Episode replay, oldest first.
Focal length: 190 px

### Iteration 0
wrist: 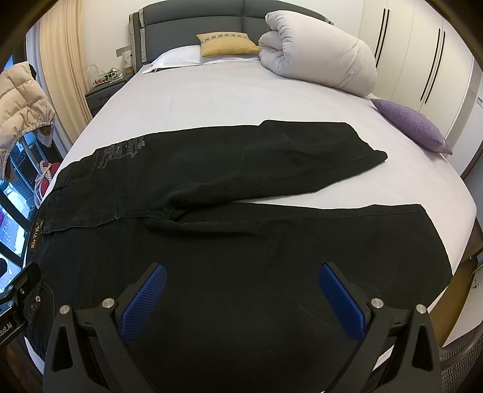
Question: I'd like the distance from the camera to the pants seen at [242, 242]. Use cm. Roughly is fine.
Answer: 21 centimeters.

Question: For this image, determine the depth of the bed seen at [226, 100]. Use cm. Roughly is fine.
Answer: 49 centimeters.

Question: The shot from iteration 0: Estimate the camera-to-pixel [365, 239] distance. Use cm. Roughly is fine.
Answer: 22 centimeters.


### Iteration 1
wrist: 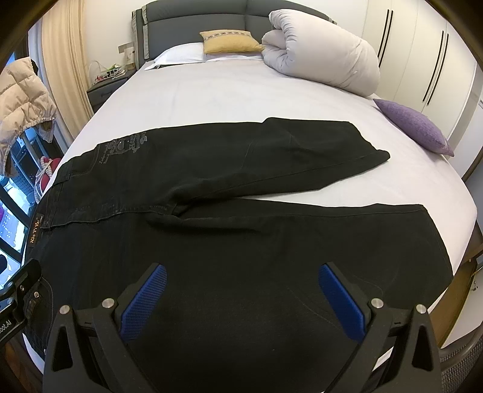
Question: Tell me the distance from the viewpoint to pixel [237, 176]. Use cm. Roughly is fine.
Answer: 26 centimeters.

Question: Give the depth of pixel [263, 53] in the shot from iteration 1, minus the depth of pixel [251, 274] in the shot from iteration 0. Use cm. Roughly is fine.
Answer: 82 centimeters.

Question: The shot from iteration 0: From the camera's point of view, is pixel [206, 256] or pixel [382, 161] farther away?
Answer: Pixel [382, 161].


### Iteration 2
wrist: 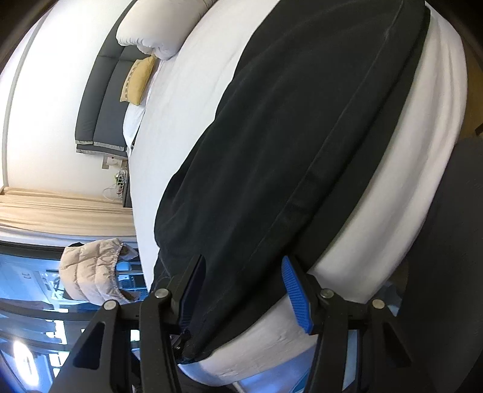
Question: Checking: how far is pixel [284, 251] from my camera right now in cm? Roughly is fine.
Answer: 12 centimeters.

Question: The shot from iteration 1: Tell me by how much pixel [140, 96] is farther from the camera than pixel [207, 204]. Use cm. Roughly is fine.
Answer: 30 centimeters.

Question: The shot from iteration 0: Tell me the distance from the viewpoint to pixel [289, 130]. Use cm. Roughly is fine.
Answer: 38 centimeters.


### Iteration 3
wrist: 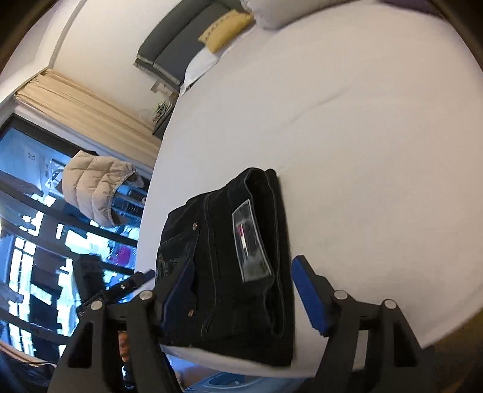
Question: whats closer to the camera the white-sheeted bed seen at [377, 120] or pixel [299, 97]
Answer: The white-sheeted bed seen at [377, 120].

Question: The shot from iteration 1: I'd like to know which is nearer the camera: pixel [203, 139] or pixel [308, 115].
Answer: Pixel [203, 139].

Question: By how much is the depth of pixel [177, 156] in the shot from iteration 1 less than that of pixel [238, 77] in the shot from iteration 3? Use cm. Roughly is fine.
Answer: 26 centimeters.

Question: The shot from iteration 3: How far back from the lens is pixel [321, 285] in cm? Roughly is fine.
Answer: 9 centimeters.

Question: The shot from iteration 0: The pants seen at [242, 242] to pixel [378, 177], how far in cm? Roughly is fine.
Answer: 33 centimeters.

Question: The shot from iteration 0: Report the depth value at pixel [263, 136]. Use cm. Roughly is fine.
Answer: 35 centimeters.

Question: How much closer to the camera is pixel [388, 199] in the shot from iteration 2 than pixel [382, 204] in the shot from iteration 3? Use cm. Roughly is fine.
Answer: 7 centimeters.

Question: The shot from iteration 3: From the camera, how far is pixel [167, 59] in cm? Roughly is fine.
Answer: 128 centimeters.

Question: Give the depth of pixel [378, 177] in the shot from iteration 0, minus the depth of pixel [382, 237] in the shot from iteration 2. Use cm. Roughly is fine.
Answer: 24 centimeters.

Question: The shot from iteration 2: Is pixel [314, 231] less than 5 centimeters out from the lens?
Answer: Nope.

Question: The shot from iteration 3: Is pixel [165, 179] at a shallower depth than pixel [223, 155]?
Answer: Nope.

